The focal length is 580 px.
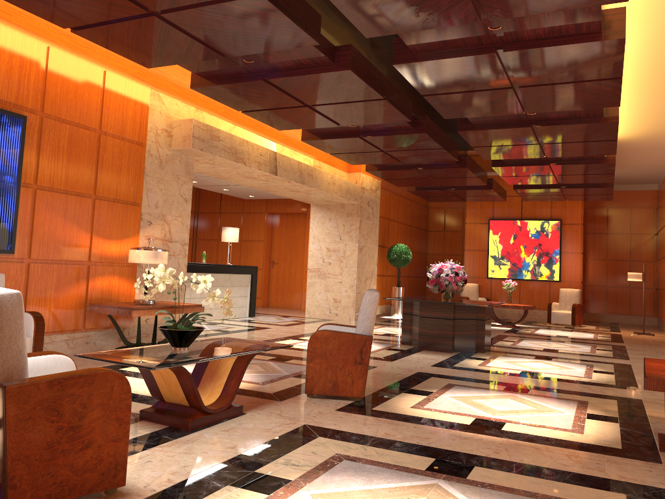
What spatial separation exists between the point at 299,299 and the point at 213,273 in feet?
15.4

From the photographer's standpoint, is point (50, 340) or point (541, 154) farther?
point (541, 154)

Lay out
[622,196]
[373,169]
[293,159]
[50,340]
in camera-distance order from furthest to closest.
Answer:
[622,196]
[373,169]
[293,159]
[50,340]

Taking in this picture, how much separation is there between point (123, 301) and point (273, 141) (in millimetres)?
4499

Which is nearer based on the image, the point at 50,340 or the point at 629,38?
the point at 50,340

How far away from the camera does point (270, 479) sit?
3.05 meters

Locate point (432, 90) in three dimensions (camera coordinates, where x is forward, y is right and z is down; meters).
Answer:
(6.75, 1.17, -1.59)

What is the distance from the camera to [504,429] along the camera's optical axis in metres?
4.31

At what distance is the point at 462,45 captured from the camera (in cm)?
564

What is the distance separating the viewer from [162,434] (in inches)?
148

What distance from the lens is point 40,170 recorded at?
6.27 m

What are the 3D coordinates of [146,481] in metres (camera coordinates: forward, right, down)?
(2.94, -0.95, 1.30)

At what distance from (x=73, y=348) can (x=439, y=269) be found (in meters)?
5.31

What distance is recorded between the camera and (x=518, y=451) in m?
3.77

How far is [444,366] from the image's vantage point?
23.5 feet

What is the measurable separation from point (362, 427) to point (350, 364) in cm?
88

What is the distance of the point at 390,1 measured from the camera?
4597 mm

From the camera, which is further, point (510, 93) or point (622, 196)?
point (622, 196)

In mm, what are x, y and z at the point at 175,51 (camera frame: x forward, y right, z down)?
(5912, -1618, -1795)

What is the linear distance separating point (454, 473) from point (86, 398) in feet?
6.65

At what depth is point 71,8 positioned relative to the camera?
501cm

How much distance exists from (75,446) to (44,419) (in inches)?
7.8

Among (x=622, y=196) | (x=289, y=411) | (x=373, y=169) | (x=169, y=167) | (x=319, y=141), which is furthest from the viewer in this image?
(x=622, y=196)
